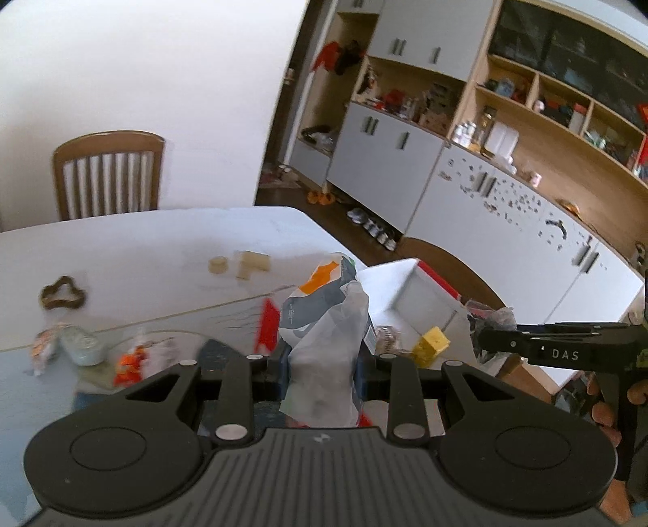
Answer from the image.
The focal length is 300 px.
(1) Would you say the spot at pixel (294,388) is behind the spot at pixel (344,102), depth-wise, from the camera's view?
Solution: No.
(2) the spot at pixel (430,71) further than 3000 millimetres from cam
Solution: No.
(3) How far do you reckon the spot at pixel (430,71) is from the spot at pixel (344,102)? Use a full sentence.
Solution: The segment joining the spot at pixel (430,71) and the spot at pixel (344,102) has a length of 1109 millimetres.
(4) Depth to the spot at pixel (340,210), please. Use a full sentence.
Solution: The z-distance from the camera to the spot at pixel (340,210) is 2803 millimetres.
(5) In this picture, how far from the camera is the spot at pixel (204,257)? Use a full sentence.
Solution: The range from the camera to the spot at pixel (204,257) is 503 millimetres.
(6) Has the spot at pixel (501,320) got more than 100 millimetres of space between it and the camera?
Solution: Yes.
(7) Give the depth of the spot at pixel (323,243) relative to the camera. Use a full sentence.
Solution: In camera coordinates, the spot at pixel (323,243) has a depth of 658 millimetres.
